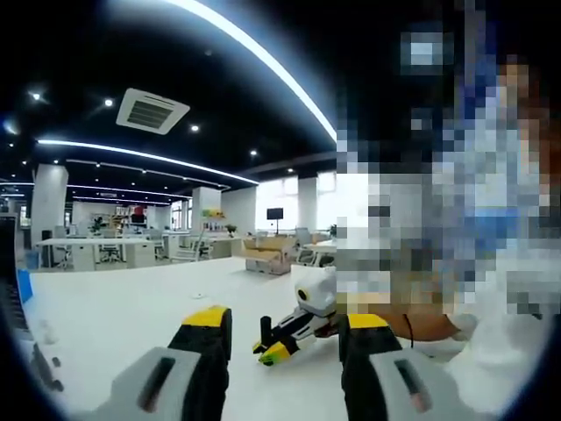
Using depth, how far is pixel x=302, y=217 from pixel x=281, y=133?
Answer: about 3.02 metres
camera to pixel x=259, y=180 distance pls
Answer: about 7.12 metres
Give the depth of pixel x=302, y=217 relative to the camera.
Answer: about 6.14 metres
